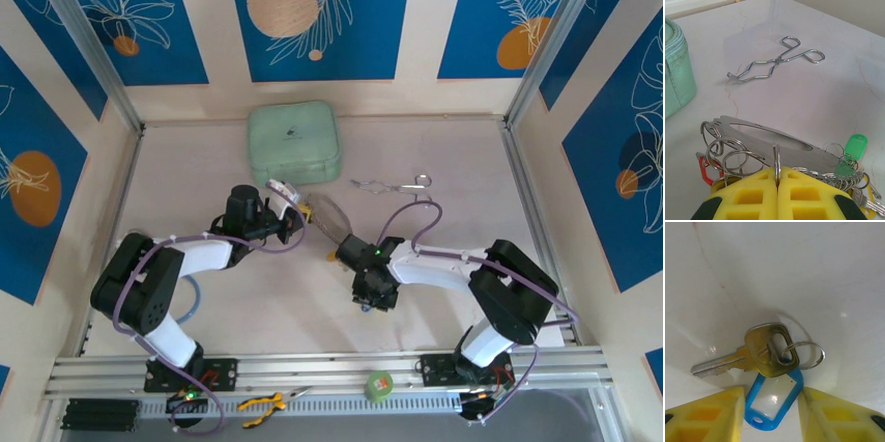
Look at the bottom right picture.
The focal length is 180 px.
fingertips → the brass key seen at [765, 348] = 3 centimeters
